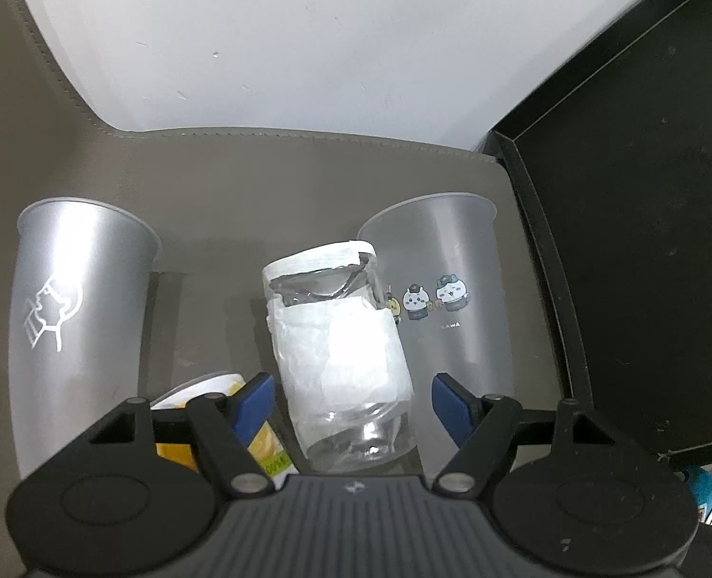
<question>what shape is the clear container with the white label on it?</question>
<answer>roughly cylindrical</answer>
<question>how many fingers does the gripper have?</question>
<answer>two</answer>
<question>Who is nearer to the camera, point (380, 202) or the frosted plastic cup at (446, 301)?</question>
<answer>frosted plastic cup at (446, 301)</answer>
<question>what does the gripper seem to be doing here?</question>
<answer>reaching to grab the middle container</answer>
<question>Distance between the frosted plastic cup at (446, 301) and point (224, 164) please
In cm, please. Round it.</question>
<answer>18</answer>
